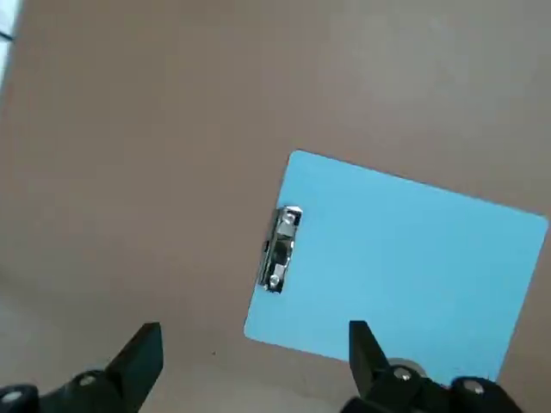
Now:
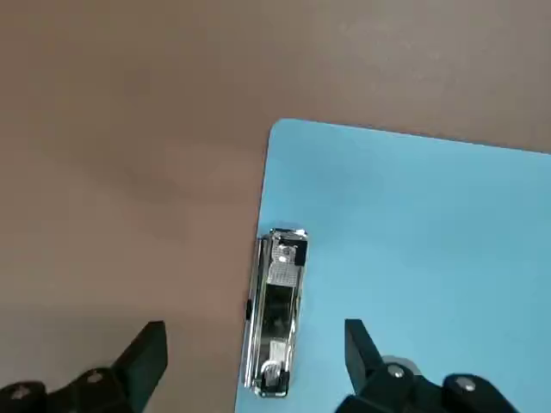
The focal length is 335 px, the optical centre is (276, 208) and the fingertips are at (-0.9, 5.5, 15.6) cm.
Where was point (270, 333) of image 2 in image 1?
[276, 259]
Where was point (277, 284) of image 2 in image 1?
[283, 234]
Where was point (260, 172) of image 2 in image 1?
[282, 172]
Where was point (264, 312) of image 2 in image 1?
[274, 248]
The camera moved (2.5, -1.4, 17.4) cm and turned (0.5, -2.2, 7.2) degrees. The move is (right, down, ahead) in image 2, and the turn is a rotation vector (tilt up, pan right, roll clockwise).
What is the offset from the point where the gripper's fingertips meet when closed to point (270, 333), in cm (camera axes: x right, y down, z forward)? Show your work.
In image 1: (276, 259)
Lens distortion: small
With the camera's turn undone = (276, 259) rotated by (-0.5, 2.2, -7.2) degrees = (295, 261)
Shift in y = 261 - 333 = -72 px
Pixels from centre = 261 - 208 = 53 px
Depth = (focal length * move down - pixels from centre * move ahead) / shift = (335 * (-1.4) - 53 * 17.4) / (-72) = (-469 - 922.2) / (-72) = -1391.2 / (-72) = 19.3 cm
Right of the camera = (x - centre x) * depth / focal length = (270 - 276) * 19.3 / 335 = -0.3 cm
Down from the camera = (y - centre y) * depth / focal length = (333 - 208) * 19.3 / 335 = 7.2 cm
From the fingertips = (right, down, depth) - fingertips = (-0.3, 7.2, 19.3) - (-0.9, 5.5, 15.6) = (0.6, 1.7, 3.7) cm
Is that point where the fingertips would close? no
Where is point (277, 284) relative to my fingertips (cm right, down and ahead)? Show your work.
In image 1: (283, 234)
Lens distortion: small
With the camera's turn undone = (283, 234) rotated by (-0.5, 2.2, -7.2) degrees = (299, 235)
Shift in y = 235 - 284 = -49 px
Pixels from centre = 235 - 208 = 27 px
Depth = (focal length * move down - pixels from centre * move ahead) / shift = (335 * (-1.4) - 27 * 17.4) / (-49) = (-469 - 469.8) / (-49) = -938.8 / (-49) = 19.2 cm
Right of the camera = (x - centre x) * depth / focal length = (277 - 276) * 19.2 / 335 = 0.1 cm
Down from the camera = (y - centre y) * depth / focal length = (284 - 208) * 19.2 / 335 = 4.4 cm
From the fingertips = (right, down, depth) - fingertips = (0.1, 4.4, 19.2) - (-0.9, 5.5, 15.6) = (1.0, -1.1, 3.6) cm
Is that point where the fingertips would close? no
